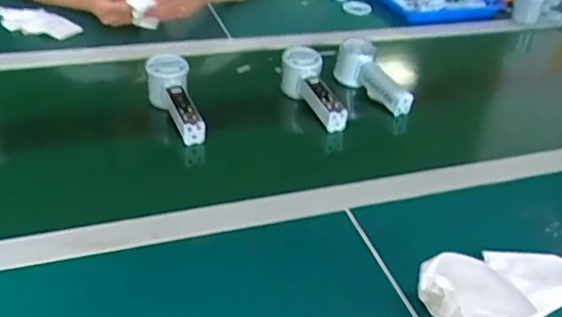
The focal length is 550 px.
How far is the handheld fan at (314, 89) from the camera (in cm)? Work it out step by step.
Edge pixels: (289, 47), (330, 132)
Real size ≈ 13.5 cm
Size in pixels = √((330 − 289)² + (132 − 47)²) = 94 px
Distance = focal length × real size / size in pixels = 550 × 13.5 / 94 = 79.0 cm
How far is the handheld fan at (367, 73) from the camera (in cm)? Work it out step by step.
Edge pixels: (337, 52), (413, 98)
Real size ≈ 13.3 cm
Size in pixels = √((413 − 337)² + (98 − 52)²) = 89 px
Distance = focal length × real size / size in pixels = 550 × 13.3 / 89 = 82.2 cm
